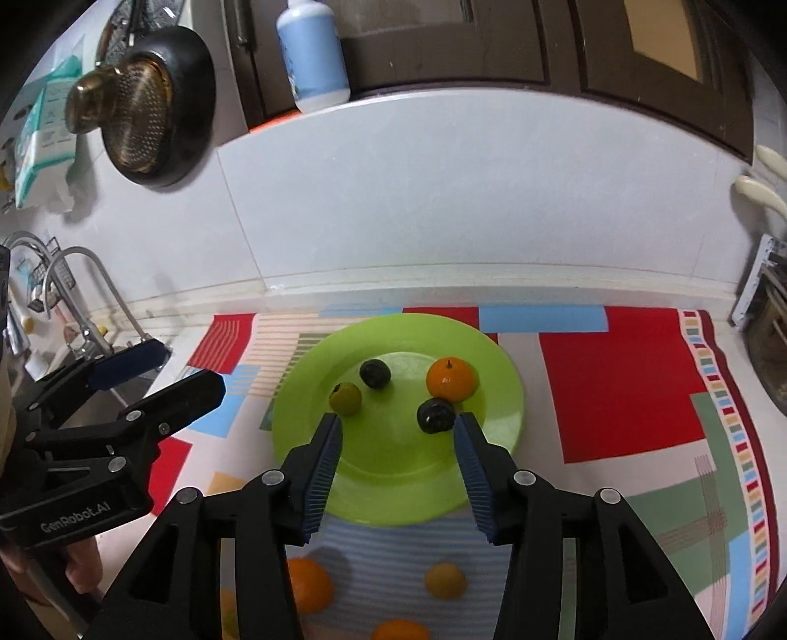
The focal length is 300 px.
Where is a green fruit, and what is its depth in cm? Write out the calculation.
Location: (345, 396)
Edge pixels: (345, 382), (345, 416)
Span in pixels = 416 - 382 = 34 px
Actual span: about 2.9 cm
Distance from the camera = focal length * actual span / span in pixels = 300 * 2.9 / 34 = 25.6 cm
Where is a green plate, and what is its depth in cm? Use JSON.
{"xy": [397, 474], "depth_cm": 21.7}
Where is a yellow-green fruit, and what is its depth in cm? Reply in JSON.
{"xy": [446, 583], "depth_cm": 13.7}
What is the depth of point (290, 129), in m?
0.236
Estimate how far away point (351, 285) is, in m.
0.355
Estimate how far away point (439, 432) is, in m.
0.238
